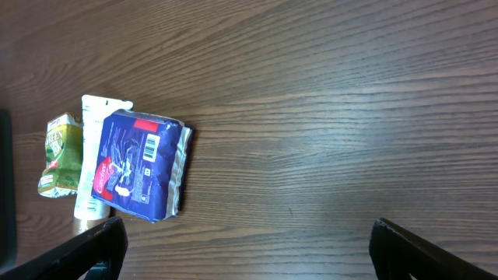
Prompt: How far is the purple pack from the closed-fingertip point along each camera axis (x right, y down, z forward)? Report x, y, z in centimeters, measured from the fingertips.
Response: (-12.6, -3.3, 22.1)

Prompt: With x right, y down, z forward as the camera axes, give the position of the green packet relative to the gripper's fingertips in centimeters.
Response: (-28.7, 3.4, 28.5)

